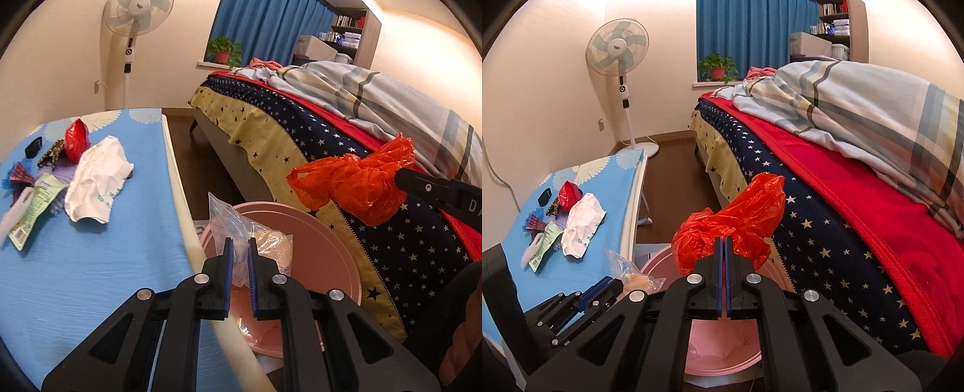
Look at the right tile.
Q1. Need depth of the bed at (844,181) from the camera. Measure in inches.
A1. 8 inches

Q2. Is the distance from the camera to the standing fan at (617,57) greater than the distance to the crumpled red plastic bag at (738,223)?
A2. Yes

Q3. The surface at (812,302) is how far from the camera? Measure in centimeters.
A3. 6 centimeters

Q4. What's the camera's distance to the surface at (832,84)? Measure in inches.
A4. 10 inches

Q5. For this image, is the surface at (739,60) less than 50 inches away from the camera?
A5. No

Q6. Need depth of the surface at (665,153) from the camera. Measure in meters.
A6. 1.37 meters

